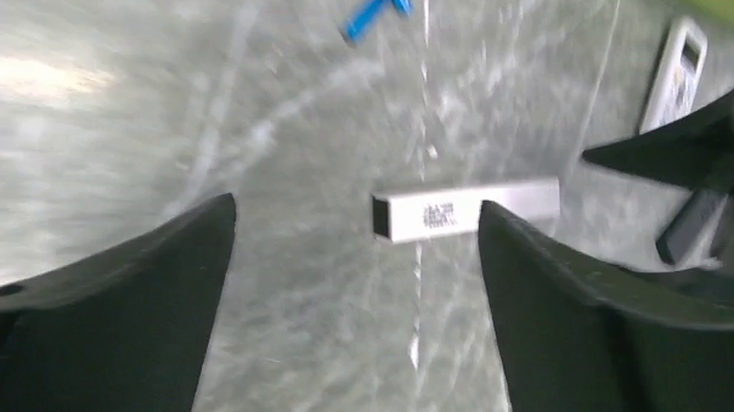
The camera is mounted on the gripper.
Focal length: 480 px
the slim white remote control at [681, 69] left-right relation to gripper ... Right.
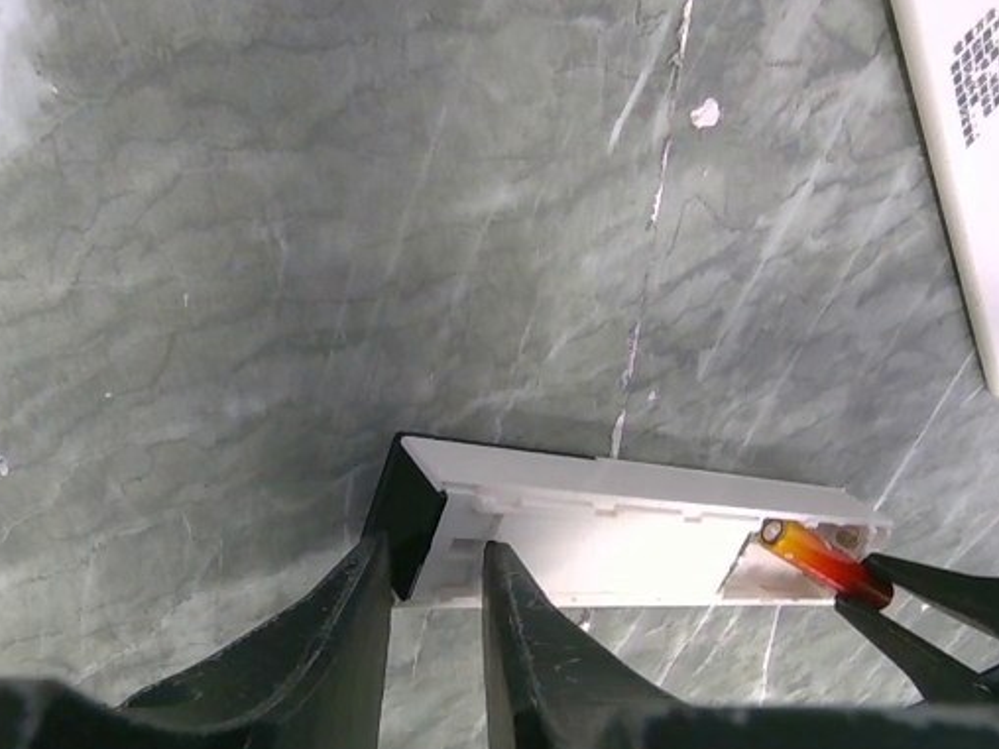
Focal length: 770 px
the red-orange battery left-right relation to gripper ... Right.
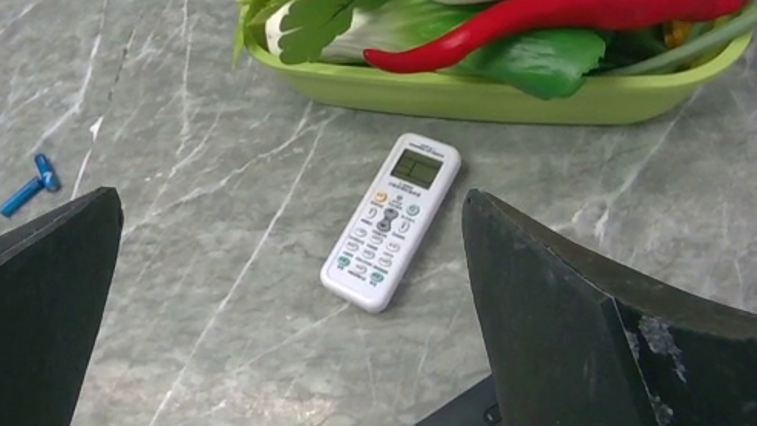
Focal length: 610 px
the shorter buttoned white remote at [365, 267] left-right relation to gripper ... Right.
